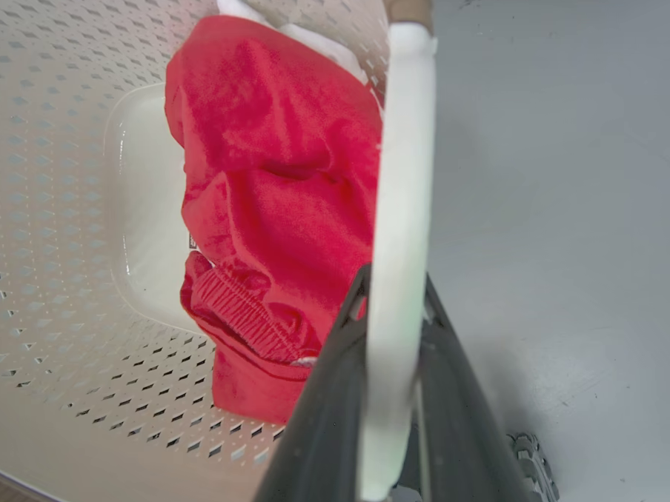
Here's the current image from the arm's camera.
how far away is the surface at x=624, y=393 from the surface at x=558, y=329 ~10.4 cm
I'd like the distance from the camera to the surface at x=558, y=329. ~38.4 cm
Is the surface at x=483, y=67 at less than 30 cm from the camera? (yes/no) no
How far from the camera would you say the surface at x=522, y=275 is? ~38.9 cm
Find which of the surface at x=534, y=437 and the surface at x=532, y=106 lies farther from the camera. the surface at x=534, y=437
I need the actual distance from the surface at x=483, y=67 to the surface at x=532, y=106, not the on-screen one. ~6.5 cm
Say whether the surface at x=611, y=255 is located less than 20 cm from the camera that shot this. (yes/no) no
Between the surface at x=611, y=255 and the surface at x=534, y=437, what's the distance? ~23.6 cm
